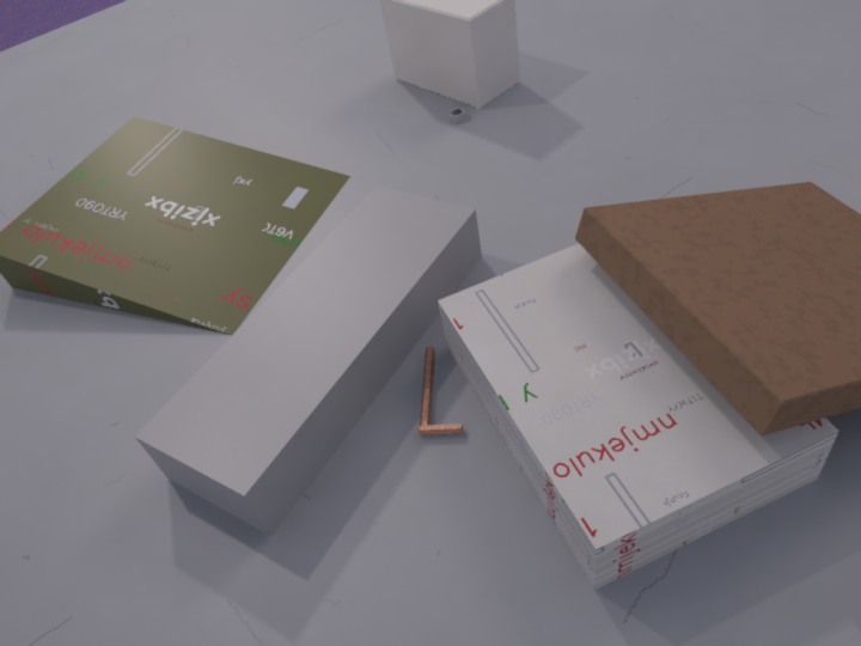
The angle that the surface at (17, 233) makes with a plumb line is 79 deg.
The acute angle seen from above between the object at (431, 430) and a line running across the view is 87 deg.
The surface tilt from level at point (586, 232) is 73 deg.
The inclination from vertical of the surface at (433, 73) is 0 deg.
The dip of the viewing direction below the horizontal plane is 46 deg.
